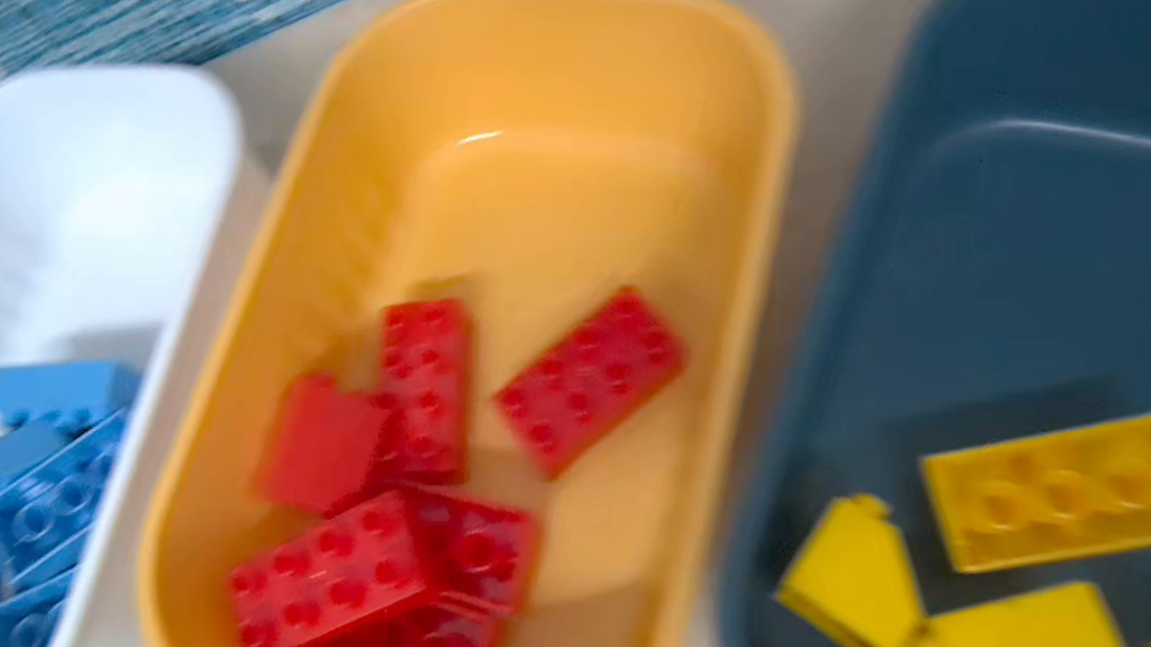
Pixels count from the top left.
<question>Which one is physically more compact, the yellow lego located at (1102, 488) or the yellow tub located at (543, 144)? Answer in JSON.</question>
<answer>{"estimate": "yellow lego"}</answer>
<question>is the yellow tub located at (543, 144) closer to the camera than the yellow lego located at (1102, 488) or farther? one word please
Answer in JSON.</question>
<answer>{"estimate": "farther"}</answer>
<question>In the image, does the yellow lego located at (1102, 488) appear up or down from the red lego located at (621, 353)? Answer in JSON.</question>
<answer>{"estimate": "down"}</answer>
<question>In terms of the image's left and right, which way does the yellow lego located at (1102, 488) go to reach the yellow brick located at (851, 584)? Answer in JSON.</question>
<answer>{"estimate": "left"}</answer>
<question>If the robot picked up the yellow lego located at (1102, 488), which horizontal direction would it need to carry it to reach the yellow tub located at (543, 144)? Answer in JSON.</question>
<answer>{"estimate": "left"}</answer>
